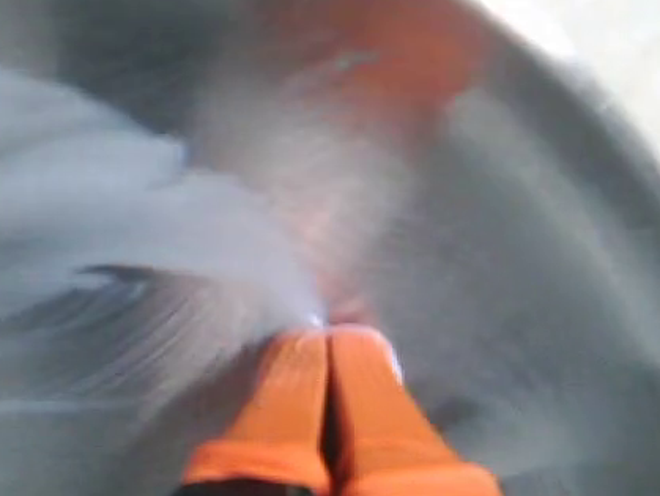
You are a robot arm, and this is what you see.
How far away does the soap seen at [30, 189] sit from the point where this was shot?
10.7 centimeters
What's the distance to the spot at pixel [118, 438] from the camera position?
12.2 centimeters
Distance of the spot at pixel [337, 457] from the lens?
9.9 centimeters
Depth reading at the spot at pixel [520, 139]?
11.8 centimeters
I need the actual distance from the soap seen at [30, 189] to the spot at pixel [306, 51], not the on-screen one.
4.3 centimeters
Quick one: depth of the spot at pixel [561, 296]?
12.7 centimeters
